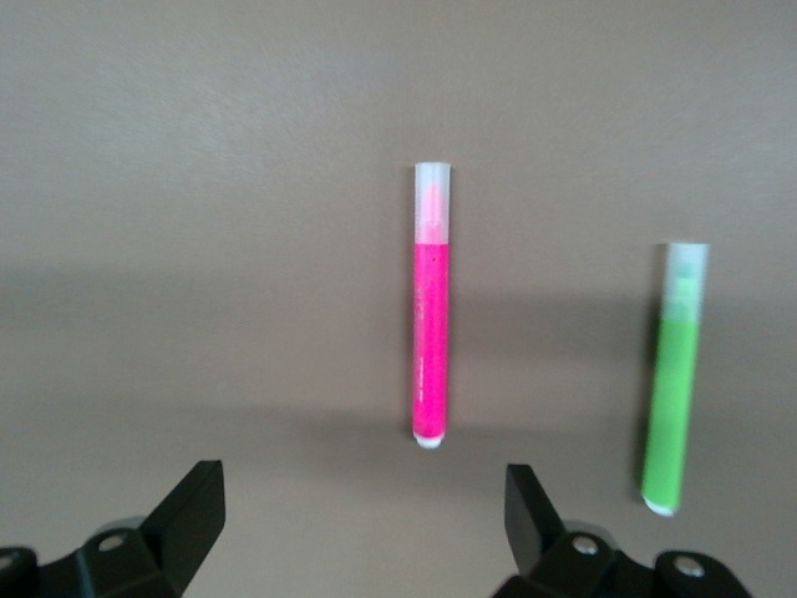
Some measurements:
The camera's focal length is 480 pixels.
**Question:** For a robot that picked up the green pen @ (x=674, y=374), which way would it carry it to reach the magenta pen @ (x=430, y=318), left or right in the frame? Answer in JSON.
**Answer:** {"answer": "left"}

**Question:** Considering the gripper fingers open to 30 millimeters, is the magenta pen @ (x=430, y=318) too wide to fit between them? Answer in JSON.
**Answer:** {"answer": false}

